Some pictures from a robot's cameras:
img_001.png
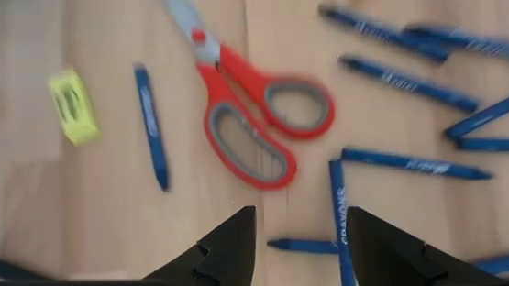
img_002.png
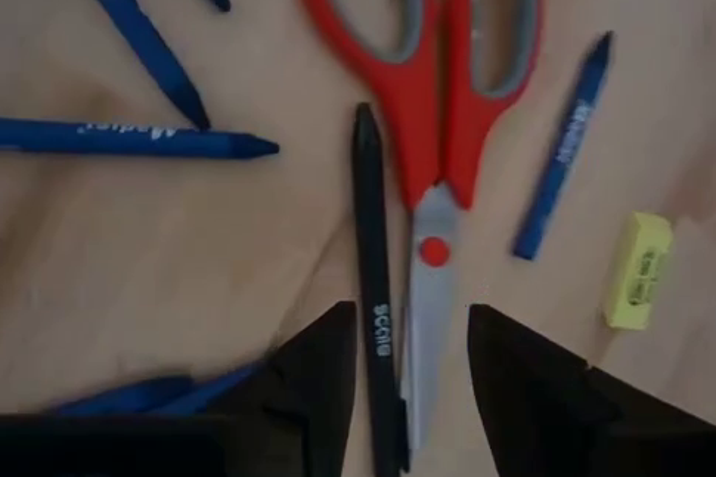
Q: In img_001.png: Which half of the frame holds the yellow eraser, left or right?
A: Left
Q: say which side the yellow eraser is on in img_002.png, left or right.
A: Right
